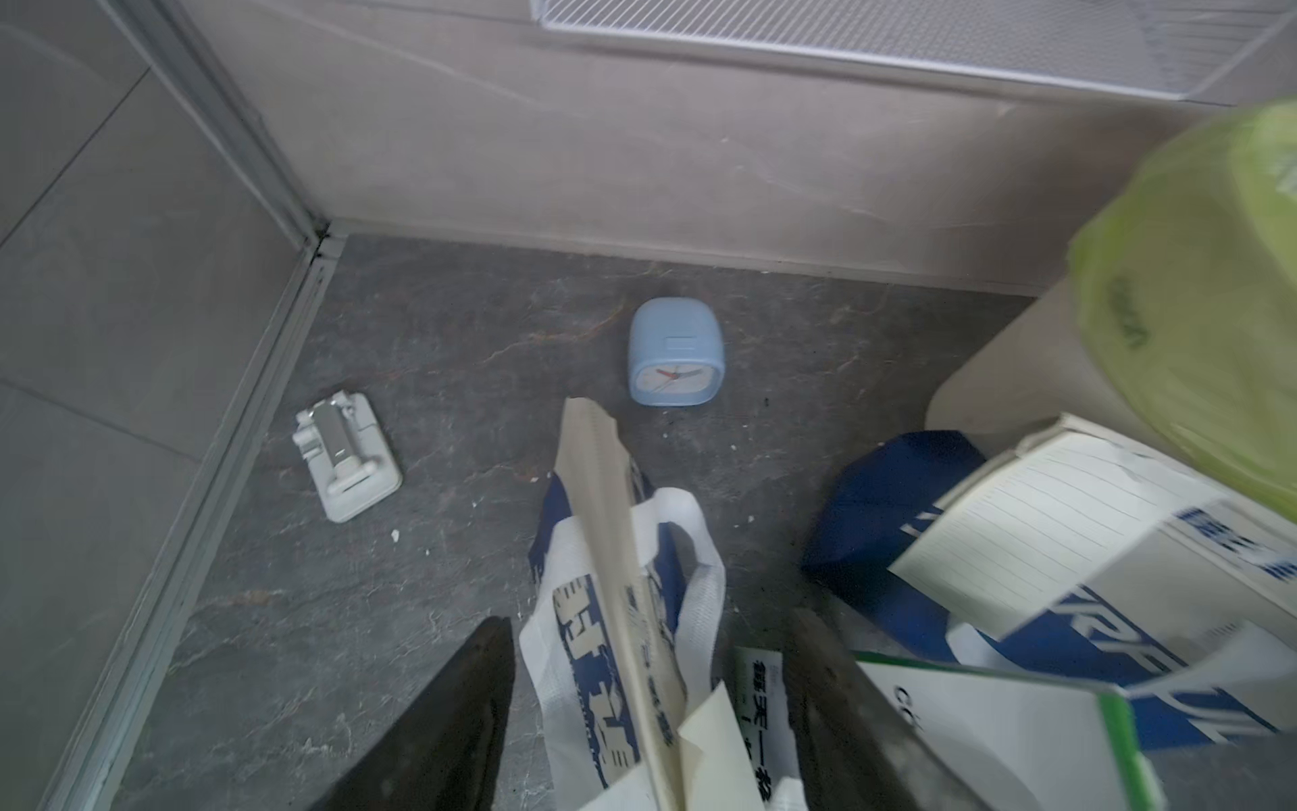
How much distance separates the camera from the lined receipt? In cm, please. Roughly is fine. The camera is 23 centimeters from the lined receipt.
Is the light blue clock small enough across to fit a 20 centimeters opening? Write 1 for yes and 0 for no. 1
What gripper opening do I need for the lined receipt? In cm, please. Roughly is fine. 8 centimeters wide.
